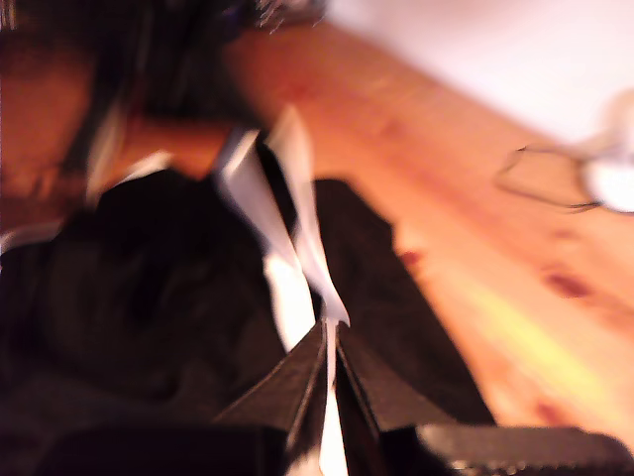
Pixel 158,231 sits 41.2 cm from the camera.
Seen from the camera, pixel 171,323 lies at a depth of 35.0 cm.
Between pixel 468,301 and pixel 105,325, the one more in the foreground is pixel 105,325.
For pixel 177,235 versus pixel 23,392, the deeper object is pixel 177,235.
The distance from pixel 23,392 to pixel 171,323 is 10.4 cm.
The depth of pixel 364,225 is 40.5 cm.
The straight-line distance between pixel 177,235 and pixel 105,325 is 10.1 cm.
